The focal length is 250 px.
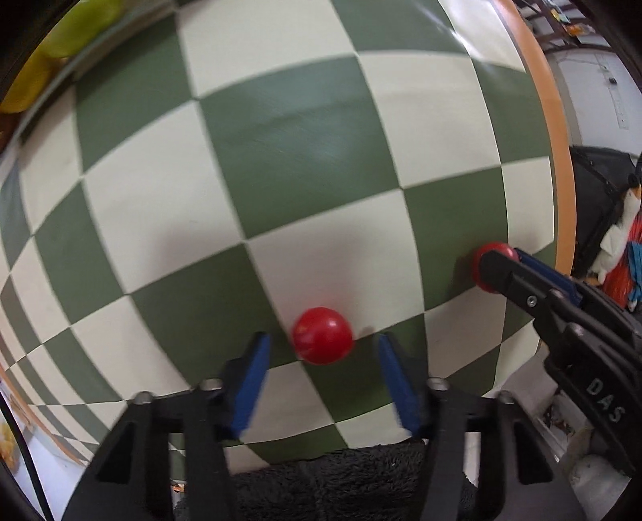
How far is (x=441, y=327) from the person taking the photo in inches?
5.32

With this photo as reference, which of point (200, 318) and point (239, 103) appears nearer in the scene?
point (239, 103)

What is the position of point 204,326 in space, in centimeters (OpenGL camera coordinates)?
(-5.9, -2.7, -11.1)

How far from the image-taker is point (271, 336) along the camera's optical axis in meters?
0.118

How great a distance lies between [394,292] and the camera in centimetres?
12.1

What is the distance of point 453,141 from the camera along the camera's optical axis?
98 mm

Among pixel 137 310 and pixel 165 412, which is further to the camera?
pixel 137 310

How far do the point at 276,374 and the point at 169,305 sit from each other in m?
0.068

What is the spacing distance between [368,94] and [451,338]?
14.7 centimetres

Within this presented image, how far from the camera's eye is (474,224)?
0.379 feet

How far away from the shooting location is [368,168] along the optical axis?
0.098 m

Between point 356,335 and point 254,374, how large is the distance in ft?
0.190

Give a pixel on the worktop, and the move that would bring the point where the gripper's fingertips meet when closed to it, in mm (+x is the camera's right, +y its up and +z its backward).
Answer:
(281,160), offset (-16, 80, 39)

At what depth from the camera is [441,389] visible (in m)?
0.071

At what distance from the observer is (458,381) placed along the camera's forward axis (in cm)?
16.0

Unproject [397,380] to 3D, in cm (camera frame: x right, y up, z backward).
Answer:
(2.8, -4.1, -8.4)

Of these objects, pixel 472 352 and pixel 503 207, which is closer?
pixel 503 207

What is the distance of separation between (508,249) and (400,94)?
0.094 m
